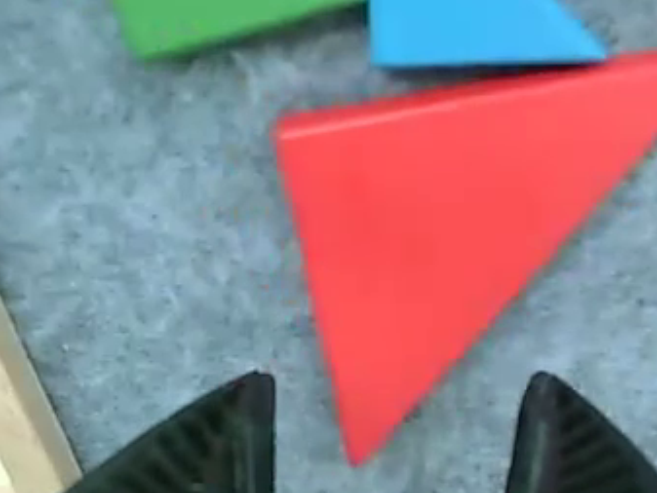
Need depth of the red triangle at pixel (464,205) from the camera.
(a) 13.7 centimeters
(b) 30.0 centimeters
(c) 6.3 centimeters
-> (a)
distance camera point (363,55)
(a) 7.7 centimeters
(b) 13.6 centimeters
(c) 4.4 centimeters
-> (b)
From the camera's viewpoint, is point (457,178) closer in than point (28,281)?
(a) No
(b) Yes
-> (b)
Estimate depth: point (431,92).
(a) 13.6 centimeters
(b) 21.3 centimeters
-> (a)
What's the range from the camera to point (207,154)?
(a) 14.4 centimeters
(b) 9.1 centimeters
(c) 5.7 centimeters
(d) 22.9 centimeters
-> (a)
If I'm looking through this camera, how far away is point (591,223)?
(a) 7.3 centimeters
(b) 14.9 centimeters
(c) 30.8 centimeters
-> (b)
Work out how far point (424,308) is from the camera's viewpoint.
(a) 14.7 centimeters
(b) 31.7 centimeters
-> (a)
